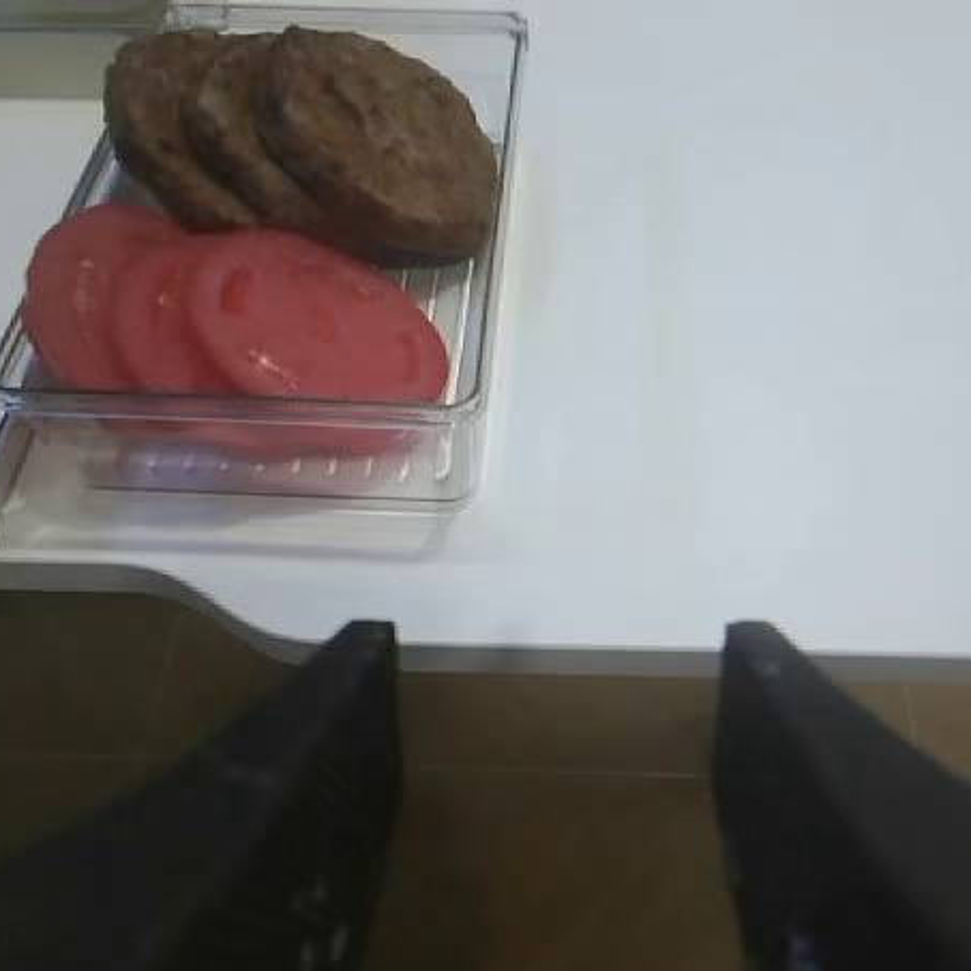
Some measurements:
What's the sideways correction so the jaws line up with the brown patty near <359, 118>?
A. 2.5 inches left
B. 2.5 inches right
A
What's the sideways correction so the jaws line up with the red tomato slice near <82, 251>?
A. 5.4 inches right
B. 5.4 inches left
B
how far in front of the tool tip is the red tomato slice near <82, 251>, along the approach
A. 3.7 inches
B. 7.9 inches
C. 2.5 inches
D. 5.4 inches
B
What's the approach distance from the fingertips to the brown patty near <359, 118>?
A. 10.2 inches
B. 5.0 inches
C. 2.4 inches
D. 20.8 inches
A
